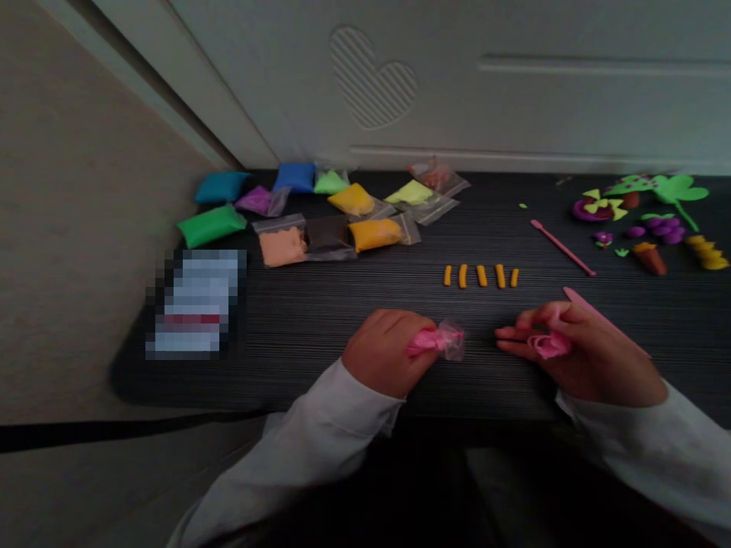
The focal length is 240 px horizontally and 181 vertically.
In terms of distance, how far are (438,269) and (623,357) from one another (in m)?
0.173

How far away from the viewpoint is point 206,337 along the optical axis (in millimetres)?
263

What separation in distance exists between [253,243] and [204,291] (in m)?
0.089

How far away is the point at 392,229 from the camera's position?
266 mm

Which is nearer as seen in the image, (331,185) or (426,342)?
(426,342)

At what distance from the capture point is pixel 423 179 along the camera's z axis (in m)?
0.295

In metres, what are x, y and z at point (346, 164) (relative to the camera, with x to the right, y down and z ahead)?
(-0.023, -0.196, 0.336)

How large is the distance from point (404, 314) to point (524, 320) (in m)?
0.101

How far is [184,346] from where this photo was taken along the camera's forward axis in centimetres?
26.5

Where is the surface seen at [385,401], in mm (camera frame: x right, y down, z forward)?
(15, 120, 170)

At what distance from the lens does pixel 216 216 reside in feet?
1.015

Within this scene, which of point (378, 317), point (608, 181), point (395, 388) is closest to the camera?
point (395, 388)

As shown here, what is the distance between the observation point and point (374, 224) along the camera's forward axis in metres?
0.269

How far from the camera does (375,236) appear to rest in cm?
26.4

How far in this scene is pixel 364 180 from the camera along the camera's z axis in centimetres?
41.4

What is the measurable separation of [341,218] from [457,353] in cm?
23.1

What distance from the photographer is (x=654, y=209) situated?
25.3 cm

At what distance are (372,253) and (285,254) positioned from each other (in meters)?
0.095

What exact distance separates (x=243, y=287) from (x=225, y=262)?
0.149 feet

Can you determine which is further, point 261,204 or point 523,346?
point 261,204

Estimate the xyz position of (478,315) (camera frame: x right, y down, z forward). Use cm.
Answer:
(11.6, 5.7, 23.1)

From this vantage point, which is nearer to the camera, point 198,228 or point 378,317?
point 378,317

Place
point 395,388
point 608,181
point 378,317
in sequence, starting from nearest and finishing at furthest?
point 395,388 → point 378,317 → point 608,181
